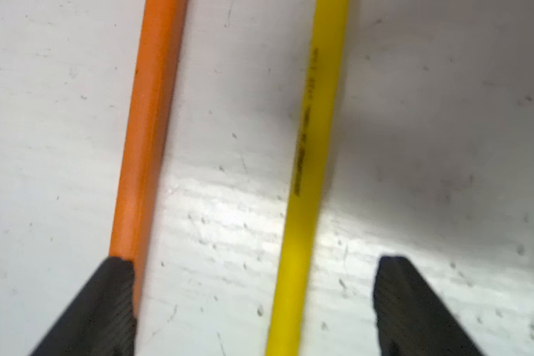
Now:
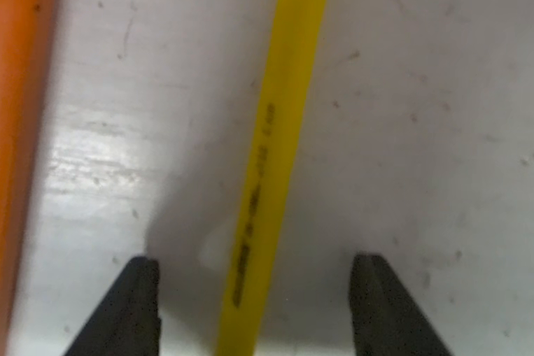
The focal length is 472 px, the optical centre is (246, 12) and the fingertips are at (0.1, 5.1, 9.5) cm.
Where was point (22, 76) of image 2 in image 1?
[169, 33]
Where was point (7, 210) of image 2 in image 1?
[157, 118]
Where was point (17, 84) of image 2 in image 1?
[166, 38]
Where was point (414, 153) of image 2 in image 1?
[428, 94]
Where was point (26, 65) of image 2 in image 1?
[172, 26]
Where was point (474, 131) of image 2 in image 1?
[474, 77]
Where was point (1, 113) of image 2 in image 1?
[157, 55]
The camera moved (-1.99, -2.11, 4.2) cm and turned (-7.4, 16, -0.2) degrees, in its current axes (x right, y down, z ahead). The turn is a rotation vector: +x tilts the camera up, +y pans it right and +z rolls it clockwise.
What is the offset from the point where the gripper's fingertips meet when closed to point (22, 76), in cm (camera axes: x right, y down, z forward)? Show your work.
Same point in image 1: (169, 33)
Lens distortion: small
With the camera's turn undone = (169, 33) rotated by (7.4, -16, 0.2) degrees = (23, -30)
Shift in y = -30 − 76 = -106 px
Pixels from centre = -30 − 12 = -42 px
Depth = (focal length × move down − pixels from centre × move ahead) / shift = (472 × (-2.11) − (-42) × 4.2) / (-106) = (-995.92 − (-176.4)) / (-106) = -819.52 / (-106) = 7.7 cm
Right of the camera = (x − centre x) × depth / focal length = (22 − 246) × 7.7 / 472 = -3.7 cm
Down from the camera = (y − centre y) × depth / focal length = (76 − 12) × 7.7 / 472 = 1.0 cm
From the fingertips = (right, down, depth) − fingertips = (-3.7, 1.0, 7.7) − (0.1, 5.1, 9.5) = (-3.8, -4.1, -1.8) cm
Between the fingers? no
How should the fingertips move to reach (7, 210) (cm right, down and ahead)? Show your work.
Same point in image 1: (157, 118)
Lens distortion: small
With the camera's turn undone = (157, 118) rotated by (7.4, -16, 0.2) degrees = (12, 62)
Shift in y = 62 − 210 = -148 px
Pixels from centre = 62 − 12 = 50 px
Depth = (focal length × move down − pixels from centre × move ahead) / shift = (472 × (-2.11) − 50 × 4.2) / (-148) = (-995.92 − 210) / (-148) = -1205.92 / (-148) = 8.1 cm
Right of the camera ≈ -4.2 cm
Down from the camera ≈ 3.2 cm
From the fingertips = (right, down, depth) − fingertips = (-4.2, 3.2, 8.1) − (0.1, 5.1, 9.5) = (-4.3, -1.9, -1.4) cm
Between the fingers? no
